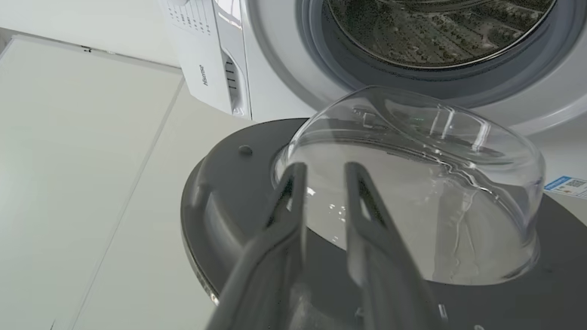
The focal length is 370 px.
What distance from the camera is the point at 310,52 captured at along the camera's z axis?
54.2 cm

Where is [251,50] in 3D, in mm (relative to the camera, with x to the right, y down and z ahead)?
(-60, -167, 538)

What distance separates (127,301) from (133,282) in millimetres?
55

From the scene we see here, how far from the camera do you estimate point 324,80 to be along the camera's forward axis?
59.0cm

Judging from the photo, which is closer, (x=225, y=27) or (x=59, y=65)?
(x=225, y=27)

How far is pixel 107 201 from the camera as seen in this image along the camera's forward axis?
1252mm

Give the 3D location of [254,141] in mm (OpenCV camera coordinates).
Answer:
(-47, -30, 454)

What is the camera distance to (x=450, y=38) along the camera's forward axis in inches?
30.20

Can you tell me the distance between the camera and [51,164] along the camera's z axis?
1318 millimetres

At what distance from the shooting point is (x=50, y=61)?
4.994 feet

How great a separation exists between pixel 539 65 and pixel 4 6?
1.76 metres

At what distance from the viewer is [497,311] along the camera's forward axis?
0.27m

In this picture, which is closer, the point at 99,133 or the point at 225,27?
the point at 225,27

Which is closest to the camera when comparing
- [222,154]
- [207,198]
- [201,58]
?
[207,198]

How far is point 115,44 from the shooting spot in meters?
1.47

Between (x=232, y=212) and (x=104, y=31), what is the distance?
136.2 centimetres

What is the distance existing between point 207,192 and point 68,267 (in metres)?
1.02

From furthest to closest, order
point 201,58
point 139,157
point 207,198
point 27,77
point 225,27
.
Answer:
1. point 27,77
2. point 139,157
3. point 201,58
4. point 225,27
5. point 207,198

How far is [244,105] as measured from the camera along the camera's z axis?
0.68 m

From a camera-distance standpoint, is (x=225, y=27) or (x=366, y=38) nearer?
(x=225, y=27)

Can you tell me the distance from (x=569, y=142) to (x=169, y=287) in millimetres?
1046

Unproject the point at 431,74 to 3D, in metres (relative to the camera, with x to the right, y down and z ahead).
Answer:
(0.233, -0.153, 0.611)

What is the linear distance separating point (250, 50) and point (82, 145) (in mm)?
1055
